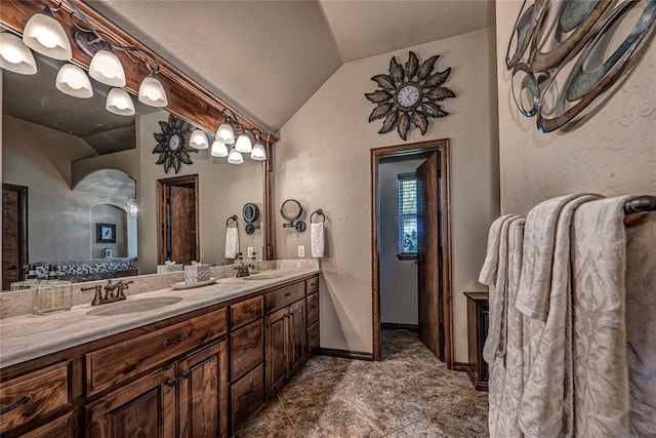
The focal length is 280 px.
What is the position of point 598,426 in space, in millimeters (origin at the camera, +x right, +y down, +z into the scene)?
(531, 407, 542)

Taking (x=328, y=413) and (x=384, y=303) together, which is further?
(x=384, y=303)

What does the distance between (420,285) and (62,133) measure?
3.44 metres

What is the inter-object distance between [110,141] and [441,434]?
2779mm

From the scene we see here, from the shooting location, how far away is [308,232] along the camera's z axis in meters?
3.09

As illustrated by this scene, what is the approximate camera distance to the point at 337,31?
8.43 ft

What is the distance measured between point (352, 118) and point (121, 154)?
2.11 m

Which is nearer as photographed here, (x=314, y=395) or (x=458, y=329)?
(x=314, y=395)

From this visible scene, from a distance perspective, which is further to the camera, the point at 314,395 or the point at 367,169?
the point at 367,169

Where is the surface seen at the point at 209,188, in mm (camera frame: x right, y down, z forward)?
(-1064, -276, 2480)

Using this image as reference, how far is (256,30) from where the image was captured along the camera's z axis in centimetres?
211

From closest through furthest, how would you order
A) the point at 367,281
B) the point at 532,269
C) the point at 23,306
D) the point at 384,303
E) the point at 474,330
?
the point at 532,269
the point at 23,306
the point at 474,330
the point at 367,281
the point at 384,303

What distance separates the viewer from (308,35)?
242cm

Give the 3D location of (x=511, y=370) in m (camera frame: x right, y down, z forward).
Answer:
(0.58, 0.48, 0.87)

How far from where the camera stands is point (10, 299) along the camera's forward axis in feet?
3.94

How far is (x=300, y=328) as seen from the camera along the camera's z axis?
2.58 m

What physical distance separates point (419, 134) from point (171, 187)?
7.53ft

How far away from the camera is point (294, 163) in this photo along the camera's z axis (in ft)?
10.4

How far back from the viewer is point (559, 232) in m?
0.66

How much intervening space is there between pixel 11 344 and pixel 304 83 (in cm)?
283

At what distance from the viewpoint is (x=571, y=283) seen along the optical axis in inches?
25.5

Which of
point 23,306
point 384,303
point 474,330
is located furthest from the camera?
point 384,303

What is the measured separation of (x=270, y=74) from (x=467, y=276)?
264 centimetres
